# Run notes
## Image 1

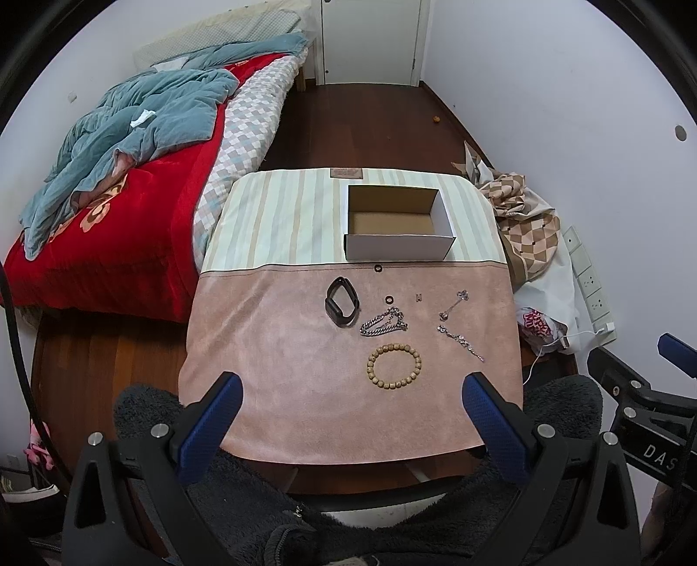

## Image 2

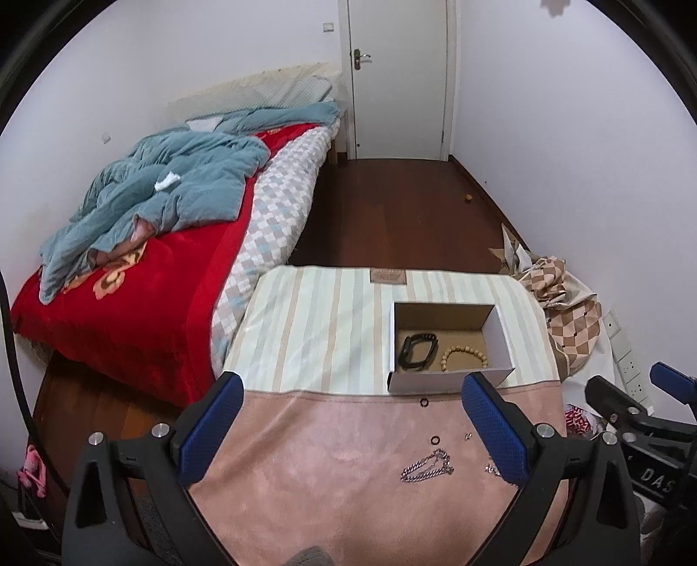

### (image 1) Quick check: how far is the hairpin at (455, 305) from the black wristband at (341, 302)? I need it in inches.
7.6 inches

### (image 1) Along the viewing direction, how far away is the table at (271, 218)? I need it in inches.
20.0 inches

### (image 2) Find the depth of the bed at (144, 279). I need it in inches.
19.3 inches

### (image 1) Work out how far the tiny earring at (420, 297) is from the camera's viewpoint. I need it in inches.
17.0 inches

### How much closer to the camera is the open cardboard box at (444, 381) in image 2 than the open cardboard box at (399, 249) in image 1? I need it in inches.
3.8 inches

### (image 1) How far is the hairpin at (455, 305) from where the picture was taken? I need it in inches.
17.0 inches

